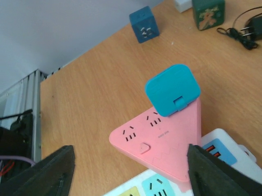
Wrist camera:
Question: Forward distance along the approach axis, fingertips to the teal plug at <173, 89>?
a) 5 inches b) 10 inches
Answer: a

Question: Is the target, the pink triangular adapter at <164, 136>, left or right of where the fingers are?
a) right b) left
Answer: a

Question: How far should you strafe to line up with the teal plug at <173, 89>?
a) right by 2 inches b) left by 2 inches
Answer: a

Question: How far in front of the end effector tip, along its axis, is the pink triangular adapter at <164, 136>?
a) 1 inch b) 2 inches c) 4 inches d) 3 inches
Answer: c

